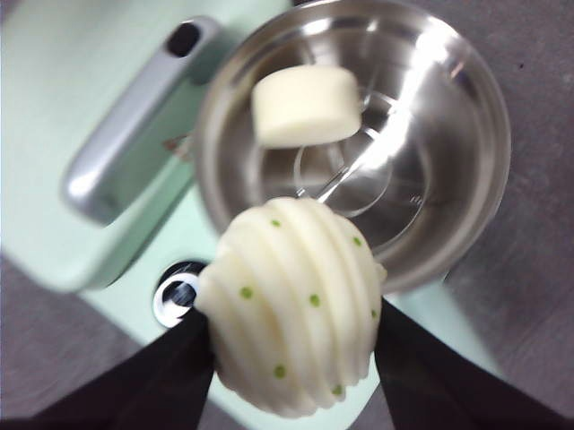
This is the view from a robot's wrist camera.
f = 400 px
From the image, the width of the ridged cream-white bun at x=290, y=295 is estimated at 1.8 in.
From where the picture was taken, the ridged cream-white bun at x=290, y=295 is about 3.7 in away.
